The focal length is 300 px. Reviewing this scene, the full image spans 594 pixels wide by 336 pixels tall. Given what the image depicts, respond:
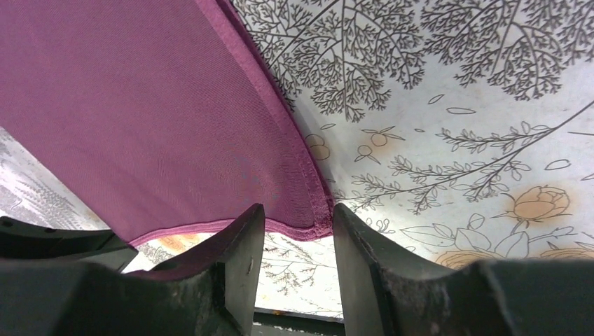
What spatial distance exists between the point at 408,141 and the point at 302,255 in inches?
4.88

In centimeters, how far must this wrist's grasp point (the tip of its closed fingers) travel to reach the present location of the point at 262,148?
3.7

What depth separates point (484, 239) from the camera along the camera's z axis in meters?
0.142

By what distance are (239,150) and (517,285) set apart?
14.9 cm

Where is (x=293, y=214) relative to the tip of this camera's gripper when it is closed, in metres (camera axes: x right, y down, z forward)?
(-0.003, 0.007, 0.032)

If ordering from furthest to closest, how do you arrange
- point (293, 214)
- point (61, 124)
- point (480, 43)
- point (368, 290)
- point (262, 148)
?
1. point (61, 124)
2. point (293, 214)
3. point (262, 148)
4. point (480, 43)
5. point (368, 290)

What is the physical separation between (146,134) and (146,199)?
3.15 inches

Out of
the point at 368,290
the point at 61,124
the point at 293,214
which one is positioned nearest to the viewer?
the point at 368,290

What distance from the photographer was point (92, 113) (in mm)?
200

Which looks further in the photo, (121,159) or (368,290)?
(121,159)

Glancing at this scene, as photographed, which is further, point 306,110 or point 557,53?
point 306,110

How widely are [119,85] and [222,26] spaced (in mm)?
89

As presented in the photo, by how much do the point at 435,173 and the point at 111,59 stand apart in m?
0.174

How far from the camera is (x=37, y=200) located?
0.389 metres

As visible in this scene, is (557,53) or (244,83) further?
(244,83)

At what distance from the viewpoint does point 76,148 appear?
235 mm

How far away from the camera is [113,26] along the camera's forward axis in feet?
0.476

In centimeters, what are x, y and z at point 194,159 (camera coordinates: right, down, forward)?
(-6.6, -0.7, 19.1)

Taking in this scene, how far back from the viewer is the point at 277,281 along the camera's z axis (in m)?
0.258

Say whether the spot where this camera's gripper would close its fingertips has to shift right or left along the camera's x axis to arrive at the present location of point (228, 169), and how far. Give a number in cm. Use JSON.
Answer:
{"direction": "left", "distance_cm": 4.2}

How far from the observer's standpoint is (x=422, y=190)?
0.138 m

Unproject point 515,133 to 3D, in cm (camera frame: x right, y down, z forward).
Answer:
(7.6, -1.4, 10.6)

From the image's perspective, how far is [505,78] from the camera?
0.097 meters

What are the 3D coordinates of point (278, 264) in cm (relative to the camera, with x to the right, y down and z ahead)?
(-1.7, 7.3, 23.8)

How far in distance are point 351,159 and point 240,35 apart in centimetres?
7.3

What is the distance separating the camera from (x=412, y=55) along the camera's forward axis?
104 mm

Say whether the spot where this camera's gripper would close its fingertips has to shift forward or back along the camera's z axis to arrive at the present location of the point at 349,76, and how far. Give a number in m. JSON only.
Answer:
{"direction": "back", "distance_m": 0.032}
